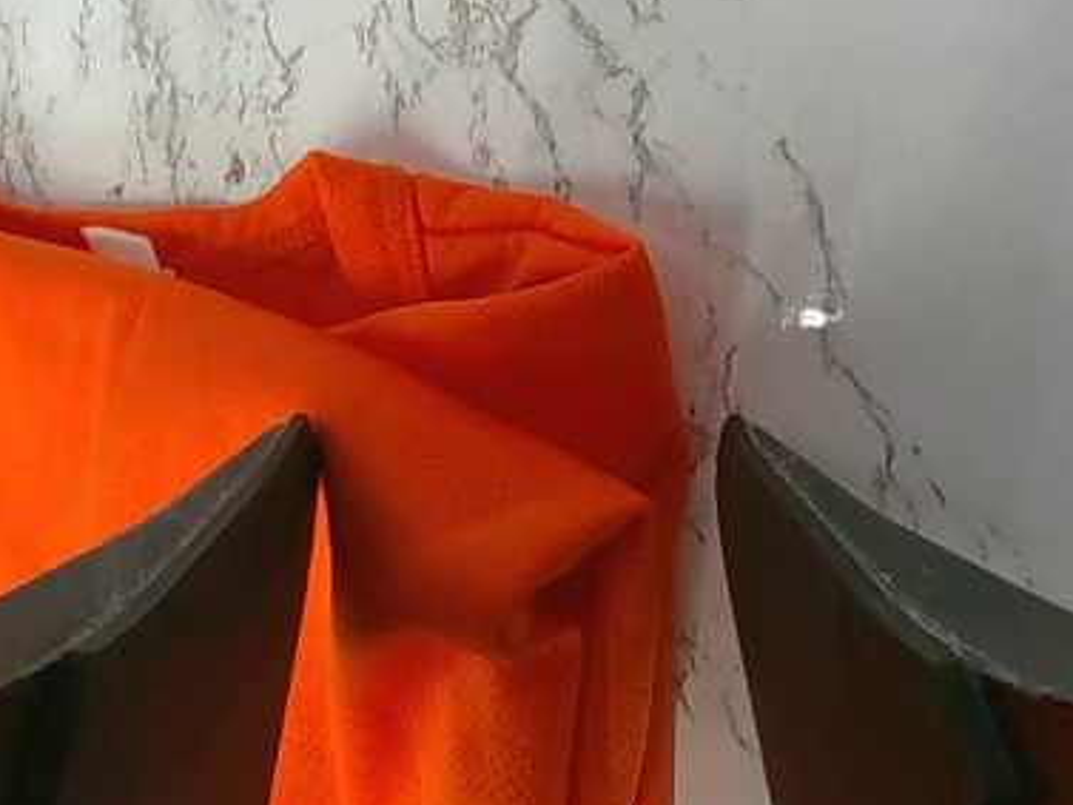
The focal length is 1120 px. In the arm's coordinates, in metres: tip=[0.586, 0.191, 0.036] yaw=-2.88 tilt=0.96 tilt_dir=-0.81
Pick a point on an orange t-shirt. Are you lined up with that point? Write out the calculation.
Orange t-shirt: pixel (197, 385)
Going straight down, the gripper lands at: (515, 454)
Gap right in the picture ≈ -0.060 m
Gap up in the picture ≈ 0.006 m
Picture right, in the arm's axes = (cos(yaw), sin(yaw)) = (cos(-2.88), sin(-2.88)) = (-0.966, -0.259)
Picture up, in the arm's axes = (-sin(yaw), cos(yaw)) = (0.259, -0.966)
Move = gap right · picture right + gap up · picture up = -0.060 · (-0.966, -0.259) + 0.006 · (0.259, -0.966) = (0.060, 0.010) m
Target = tip + move = (0.586, 0.191) + (0.060, 0.010) = (0.646, 0.201) m
Distance to move = √(0.060² + 0.010²) = 0.061 m
Lined up (within 0.02 m)? 0.061 ≥ 0.02, so no
